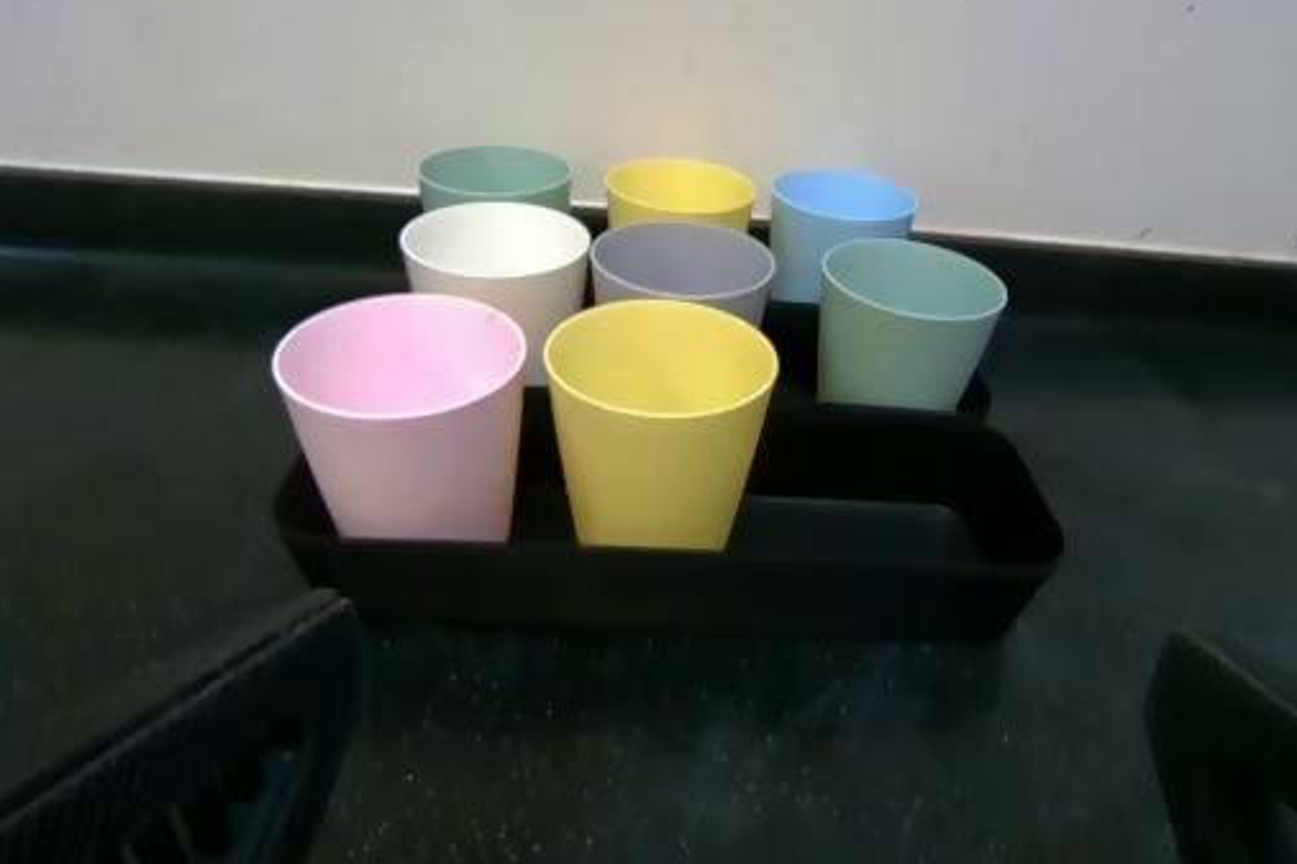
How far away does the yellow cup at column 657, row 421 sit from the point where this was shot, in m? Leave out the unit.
0.238
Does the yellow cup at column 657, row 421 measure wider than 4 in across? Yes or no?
No
